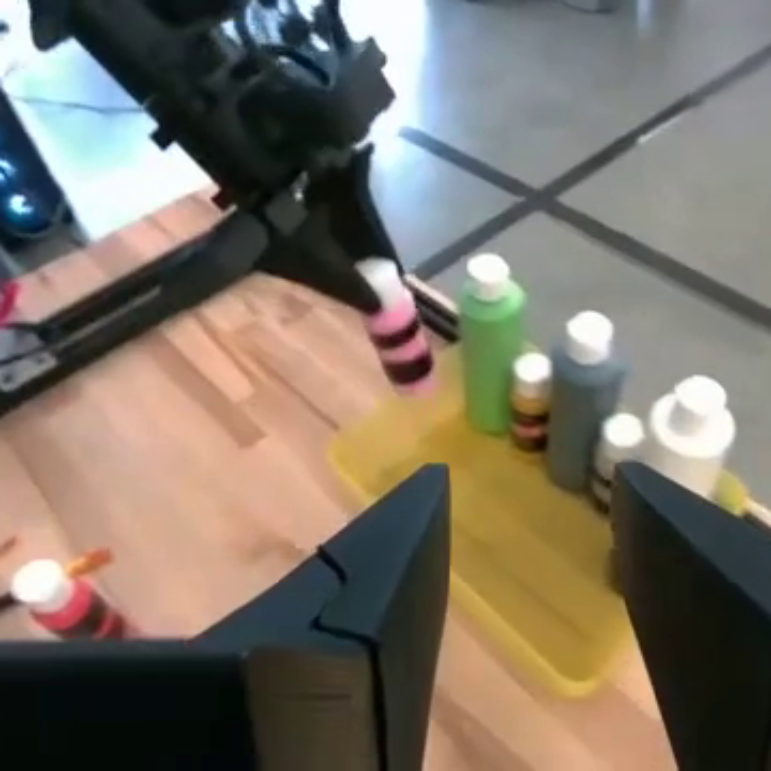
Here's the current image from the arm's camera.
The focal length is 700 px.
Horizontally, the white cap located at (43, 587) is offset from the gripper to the left.
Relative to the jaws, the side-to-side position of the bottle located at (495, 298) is 0.1 cm left.
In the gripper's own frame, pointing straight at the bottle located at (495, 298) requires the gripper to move down.
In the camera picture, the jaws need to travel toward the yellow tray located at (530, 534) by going down.
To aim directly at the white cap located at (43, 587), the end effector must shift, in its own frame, down.
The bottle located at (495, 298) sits 49.1 cm from the camera.
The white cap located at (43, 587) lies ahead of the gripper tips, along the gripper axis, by 24.9 cm.
